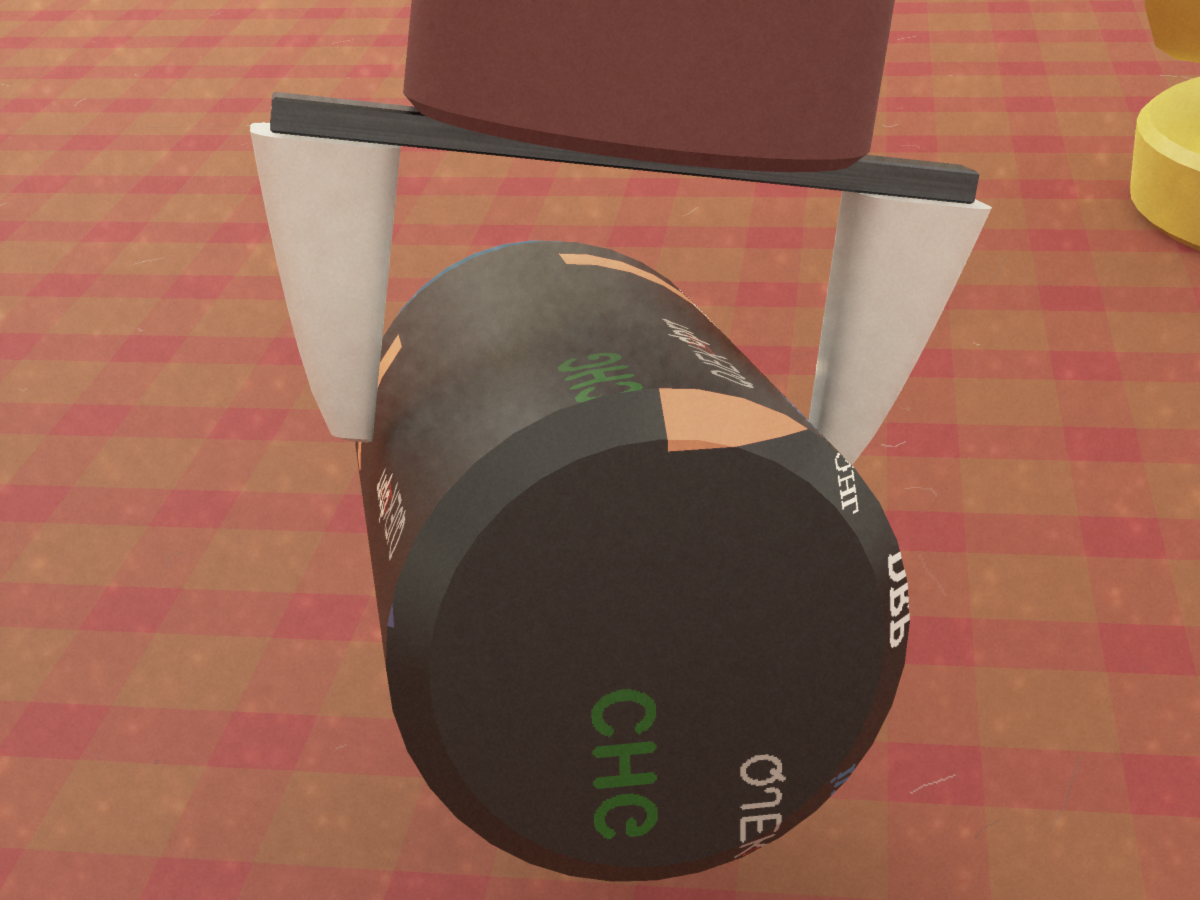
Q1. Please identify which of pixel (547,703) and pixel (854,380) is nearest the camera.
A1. pixel (547,703)

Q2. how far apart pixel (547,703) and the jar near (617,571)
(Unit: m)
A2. 0.023 m

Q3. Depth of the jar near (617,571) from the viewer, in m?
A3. 0.268 m

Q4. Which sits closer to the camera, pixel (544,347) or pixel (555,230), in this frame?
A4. pixel (544,347)

